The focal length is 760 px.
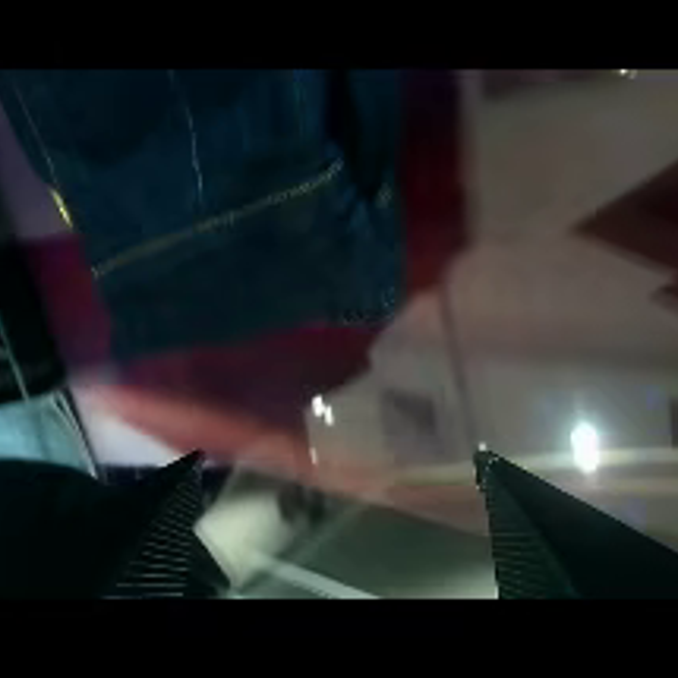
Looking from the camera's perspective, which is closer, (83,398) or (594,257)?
(594,257)

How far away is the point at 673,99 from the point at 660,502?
115 millimetres

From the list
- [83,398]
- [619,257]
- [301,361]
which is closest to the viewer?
[619,257]

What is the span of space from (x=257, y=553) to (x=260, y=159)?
24.1 cm

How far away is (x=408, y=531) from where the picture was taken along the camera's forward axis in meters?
0.306

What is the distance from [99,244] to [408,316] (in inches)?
4.98

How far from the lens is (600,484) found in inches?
9.27

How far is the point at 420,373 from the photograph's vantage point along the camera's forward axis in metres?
0.267

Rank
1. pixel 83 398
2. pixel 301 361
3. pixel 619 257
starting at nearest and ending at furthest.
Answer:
1. pixel 619 257
2. pixel 301 361
3. pixel 83 398

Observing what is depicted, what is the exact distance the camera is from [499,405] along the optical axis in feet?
0.818

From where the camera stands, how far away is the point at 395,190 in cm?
23.4

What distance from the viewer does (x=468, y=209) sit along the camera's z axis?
229mm

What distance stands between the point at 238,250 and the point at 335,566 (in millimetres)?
175

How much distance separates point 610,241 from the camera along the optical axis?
204 millimetres

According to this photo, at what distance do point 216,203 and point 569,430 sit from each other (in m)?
0.132

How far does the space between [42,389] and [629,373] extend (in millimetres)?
344

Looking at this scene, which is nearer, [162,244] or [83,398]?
[162,244]

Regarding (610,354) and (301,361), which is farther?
(301,361)

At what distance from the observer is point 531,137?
207 mm

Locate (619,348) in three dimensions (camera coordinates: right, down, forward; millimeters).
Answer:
(79, 3, 214)

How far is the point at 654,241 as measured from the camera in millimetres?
197

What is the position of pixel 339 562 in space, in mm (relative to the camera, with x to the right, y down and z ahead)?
(0, 103, 348)

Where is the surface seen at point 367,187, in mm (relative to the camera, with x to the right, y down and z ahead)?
(8, -44, 219)
